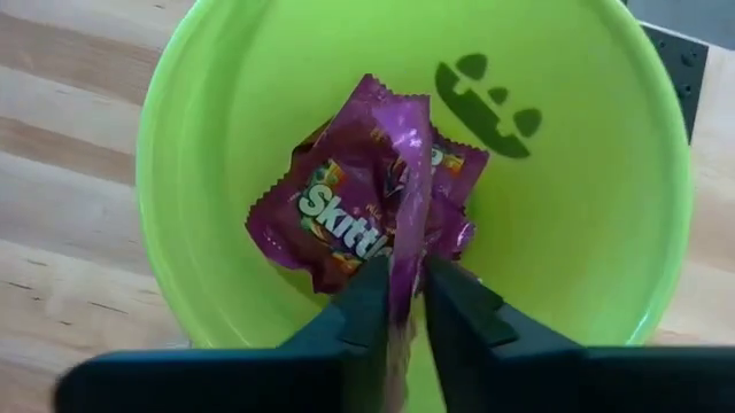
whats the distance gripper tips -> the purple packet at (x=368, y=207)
2.7 centimeters
